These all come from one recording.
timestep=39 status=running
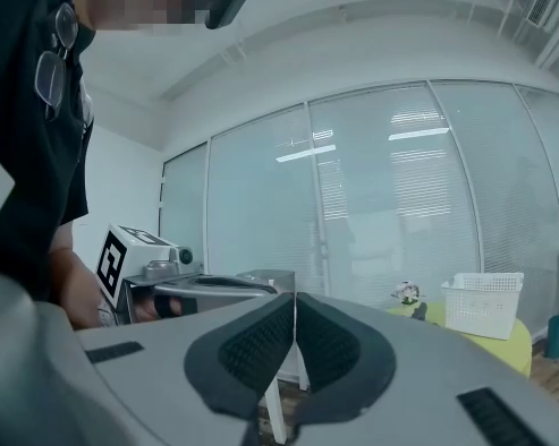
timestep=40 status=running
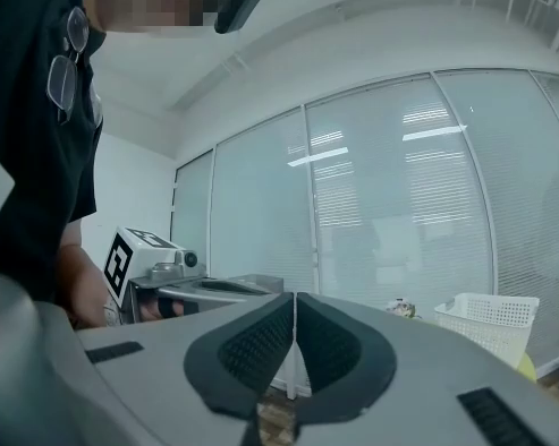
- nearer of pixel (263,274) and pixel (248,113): pixel (263,274)
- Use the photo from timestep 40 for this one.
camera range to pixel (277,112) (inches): 54.5
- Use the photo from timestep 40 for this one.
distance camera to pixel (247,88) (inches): 67.1
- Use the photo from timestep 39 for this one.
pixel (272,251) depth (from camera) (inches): 51.8
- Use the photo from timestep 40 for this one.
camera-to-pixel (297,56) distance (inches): 53.9
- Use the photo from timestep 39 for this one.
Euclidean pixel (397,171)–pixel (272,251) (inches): 42.5
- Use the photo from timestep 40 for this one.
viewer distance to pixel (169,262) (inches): 7.2
